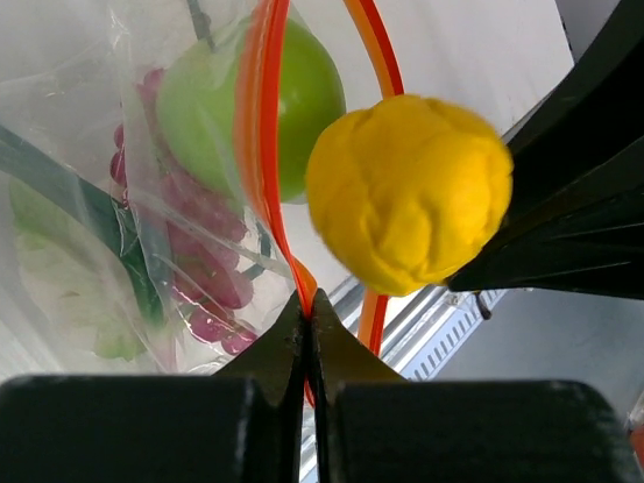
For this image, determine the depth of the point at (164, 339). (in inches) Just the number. 12.8
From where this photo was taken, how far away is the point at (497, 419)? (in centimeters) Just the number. 3.3
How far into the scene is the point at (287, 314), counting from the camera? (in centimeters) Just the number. 12.0
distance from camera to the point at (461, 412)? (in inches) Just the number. 1.3
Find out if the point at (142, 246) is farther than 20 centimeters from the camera Yes.
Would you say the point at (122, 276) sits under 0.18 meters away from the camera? No.
